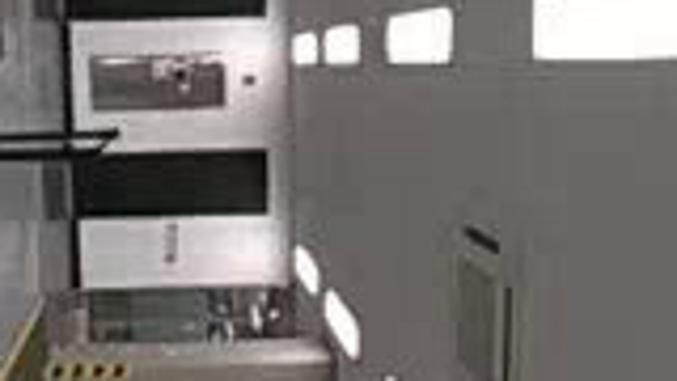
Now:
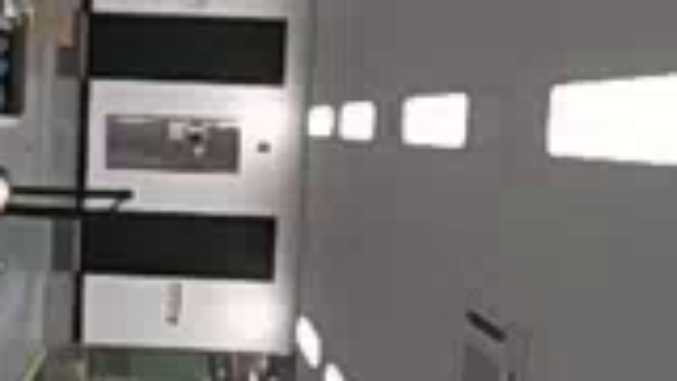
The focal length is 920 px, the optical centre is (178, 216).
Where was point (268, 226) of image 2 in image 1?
[259, 159]
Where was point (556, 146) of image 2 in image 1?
[541, 51]
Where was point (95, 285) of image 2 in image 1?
[90, 230]
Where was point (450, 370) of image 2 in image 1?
[448, 287]
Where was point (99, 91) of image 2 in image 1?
[79, 33]
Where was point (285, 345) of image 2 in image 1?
[284, 276]
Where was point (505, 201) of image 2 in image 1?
[493, 112]
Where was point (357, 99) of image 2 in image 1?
[340, 23]
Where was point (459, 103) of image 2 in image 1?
[442, 18]
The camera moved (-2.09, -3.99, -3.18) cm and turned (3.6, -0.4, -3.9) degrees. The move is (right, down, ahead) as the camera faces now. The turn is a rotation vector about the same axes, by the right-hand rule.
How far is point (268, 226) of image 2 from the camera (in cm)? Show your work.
Match in image 1: (259, 159)
Lens distortion: small
With the camera's turn undone = (259, 159) rotated by (-3.6, 0.4, 3.9) degrees = (267, 223)
Parallax in y = 223 - 226 = -3 px, too small to triangulate
Depth ≈ 939.2 cm
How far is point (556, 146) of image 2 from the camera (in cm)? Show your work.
Match in image 1: (541, 51)
Lens distortion: small
With the camera's turn undone = (541, 51) rotated by (-3.6, 0.4, 3.9) degrees = (554, 135)
Parallax in y = 135 - 146 = -11 px
Pixels from centre = 135 - 216 = -81 px
Depth = (focal length * move down - pixels from centre * move ahead) / parallax = (920 * (-3.99) - (-81) * (-3.18)) / (-11) = (-3670.8 - 257.58) / (-11) = -3928.38 / (-11) = 357.1 cm
